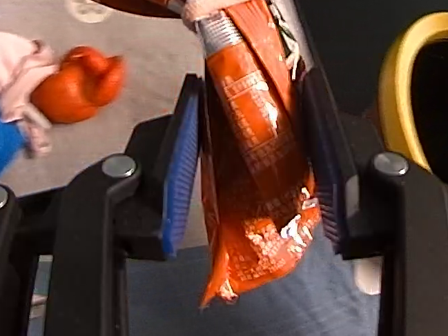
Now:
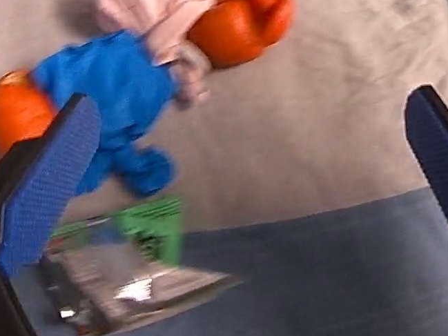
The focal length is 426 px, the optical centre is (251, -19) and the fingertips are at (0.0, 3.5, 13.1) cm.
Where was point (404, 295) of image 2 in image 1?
[220, 332]
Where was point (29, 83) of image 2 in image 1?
out of view
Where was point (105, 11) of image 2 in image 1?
out of view
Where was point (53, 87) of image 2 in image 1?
out of view
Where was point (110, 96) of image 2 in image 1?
out of view
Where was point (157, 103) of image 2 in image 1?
[5, 154]
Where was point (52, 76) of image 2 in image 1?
out of view
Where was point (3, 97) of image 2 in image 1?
out of view
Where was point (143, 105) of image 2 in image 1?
out of view
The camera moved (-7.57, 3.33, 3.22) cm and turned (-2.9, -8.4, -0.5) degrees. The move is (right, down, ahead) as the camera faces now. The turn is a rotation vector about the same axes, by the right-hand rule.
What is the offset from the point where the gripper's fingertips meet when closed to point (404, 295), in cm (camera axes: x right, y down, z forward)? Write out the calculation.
In image 1: (220, 332)
Lens distortion: too large to triangulate
Estimated depth ≈ 17.9 cm
Right of the camera ≈ 8.5 cm
Down from the camera ≈ 17.6 cm
Offset = (right, down, depth) - fingertips = (8.5, 17.6, 17.9) - (0.0, 3.5, 13.1) = (8.5, 14.1, 4.8) cm
Would the fingertips close on that exact spot? no
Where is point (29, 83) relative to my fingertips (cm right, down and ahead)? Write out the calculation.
In image 1: out of view, so can't triangulate
Estimated depth ≈ 19.9 cm
Right of the camera ≈ -11.8 cm
Down from the camera ≈ 5.4 cm
Offset = (right, down, depth) - fingertips = (-11.8, 5.4, 19.9) - (0.0, 3.5, 13.1) = (-11.8, 1.9, 6.8) cm
Would the fingertips close on that exact spot? no
